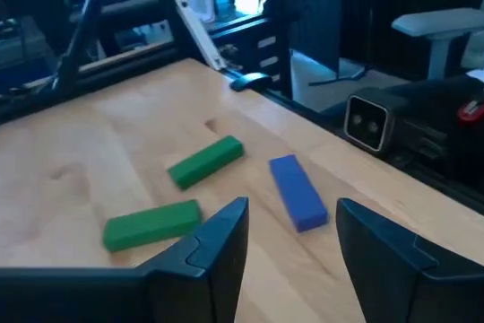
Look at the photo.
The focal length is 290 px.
<question>Toward which side of the frame must the green bar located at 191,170 be moved to get to the blue block located at 301,198? Say left or right. Answer in JSON.</question>
<answer>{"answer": "right"}</answer>
<question>Robot gripper fingers open to 6 centimeters: is the blue block located at 301,198 narrow enough to fit between them? Answer in JSON.</question>
<answer>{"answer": true}</answer>
